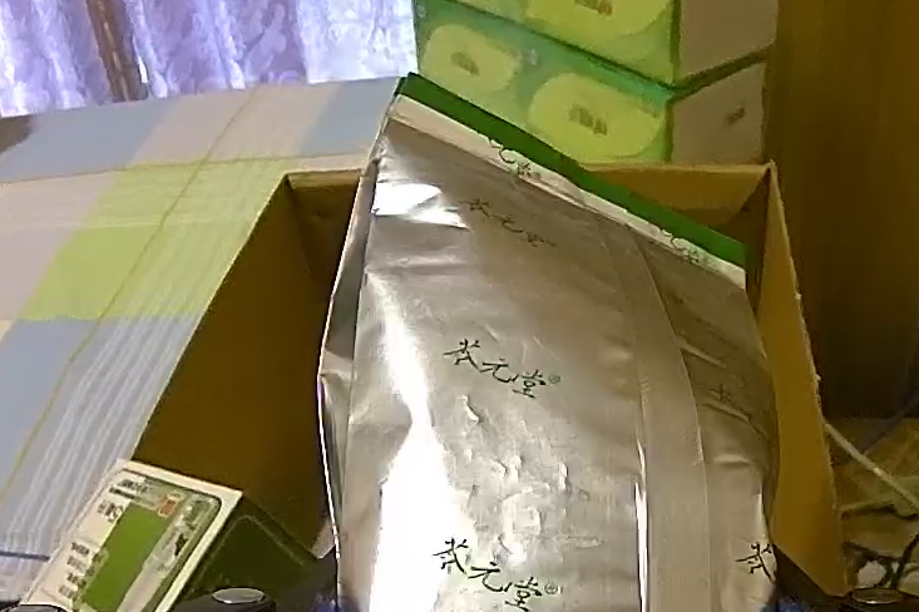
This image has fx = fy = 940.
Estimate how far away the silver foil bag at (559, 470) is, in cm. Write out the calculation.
Actual size ≈ 5.5 cm
Opposite edges: (338, 472), (769, 469)
Size in pixels = √((769 − 338)² + (472 − 469)²) = 431 px
Depth = focal length × actual size ÷ size in pixels = 940 × 5.5 ÷ 431 = 12.0 cm
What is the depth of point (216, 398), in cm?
33.2
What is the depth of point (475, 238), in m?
0.14
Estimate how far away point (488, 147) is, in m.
0.15
